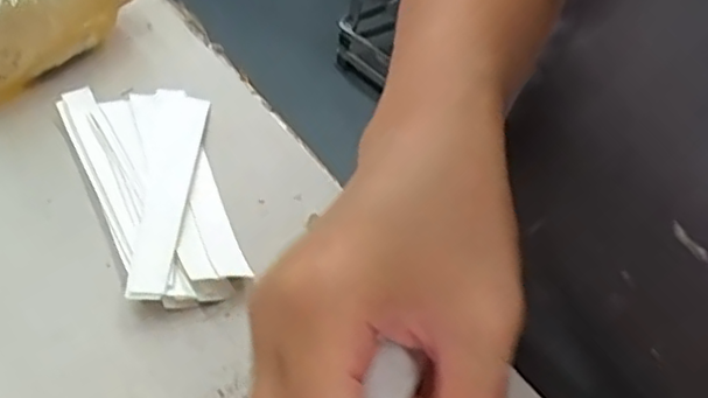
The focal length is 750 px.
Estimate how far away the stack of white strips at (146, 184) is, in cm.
35.0
